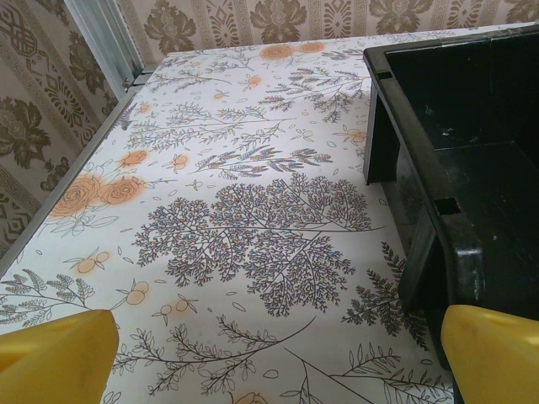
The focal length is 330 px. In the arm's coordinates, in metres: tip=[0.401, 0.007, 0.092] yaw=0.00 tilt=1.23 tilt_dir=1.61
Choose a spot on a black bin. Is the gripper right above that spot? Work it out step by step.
Black bin: pixel (472, 160)
Going straight down, the gripper lands at: (299, 395)
Offset right in the picture: about 0.129 m
Offset up in the picture: about 0.136 m
Picture right, in the arm's axes = (cos(yaw), sin(yaw)) = (cos(0.00), sin(0.00)) = (1.000, 0.000)
Picture up, in the arm's axes = (-sin(yaw), cos(yaw)) = (0.000, 1.000)
Move = offset right * picture right + offset up * picture up = 0.129 * (1.000, 0.000) + 0.136 * (0.000, 1.000) = (0.129, 0.136) m
Target = tip + move = (0.401, 0.007) + (0.129, 0.136) = (0.530, 0.143) m
Distance to move = sqrt(0.129^2 + 0.136^2) = 0.187 m
Lined up (within 0.02 m)? 0.187 >= 0.02, so no
